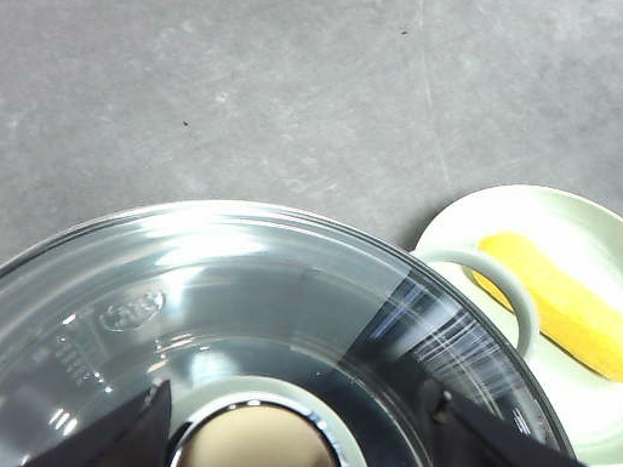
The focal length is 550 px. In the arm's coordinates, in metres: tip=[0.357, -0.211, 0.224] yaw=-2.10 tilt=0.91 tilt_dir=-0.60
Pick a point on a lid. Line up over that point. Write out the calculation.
Lid: pixel (238, 302)
Spot straight below the gripper: (296, 436)
Error right in the picture ~ -0.018 m
Error up in the picture ~ 0.073 m
Picture right, in the arm's axes = (cos(yaw), sin(yaw)) = (cos(-2.10), sin(-2.10)) = (-0.505, -0.863)
Picture up, in the arm's axes = (-sin(yaw), cos(yaw)) = (0.863, -0.505)
Move = error right * picture right + error up * picture up = -0.018 * (-0.505, -0.863) + 0.073 * (0.863, -0.505) = (0.072, -0.021) m
Target = tip + move = (0.357, -0.211) + (0.072, -0.021) = (0.429, -0.232) m
Distance to move = sqrt(0.072**2 + (-0.021)**2) = 0.075 m
Already lined up (within 0.02 m)? 0.075 >= 0.02, so no
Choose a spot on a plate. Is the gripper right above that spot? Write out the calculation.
Plate: pixel (621, 425)
Spot straight below the gripper: (296, 436)
Error right in the picture ~ 0.225 m
Error up in the picture ~ 0.069 m
Picture right, in the arm's axes = (cos(yaw), sin(yaw)) = (cos(-2.10), sin(-2.10)) = (-0.505, -0.863)
Picture up, in the arm's axes = (-sin(yaw), cos(yaw)) = (0.863, -0.505)
Move = error right * picture right + error up * picture up = 0.225 * (-0.505, -0.863) + 0.069 * (0.863, -0.505) = (-0.054, -0.229) m
Target = tip + move = (0.357, -0.211) + (-0.054, -0.229) = (0.303, -0.440) m
Distance to move = sqrt((-0.054)**2 + (-0.229)**2) = 0.235 m
Lined up (within 0.02 m)? 0.235 >= 0.02, so no
